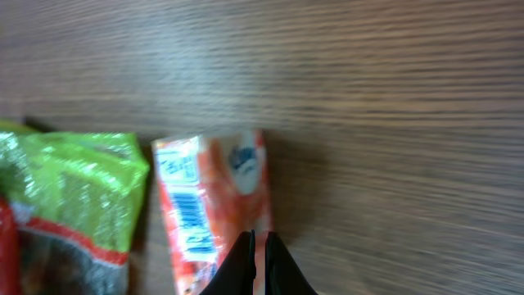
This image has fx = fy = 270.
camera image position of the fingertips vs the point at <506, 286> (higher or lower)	higher
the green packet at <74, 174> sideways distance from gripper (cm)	12.3 to the left
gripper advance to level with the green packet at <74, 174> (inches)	3.1
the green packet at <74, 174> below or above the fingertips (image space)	above
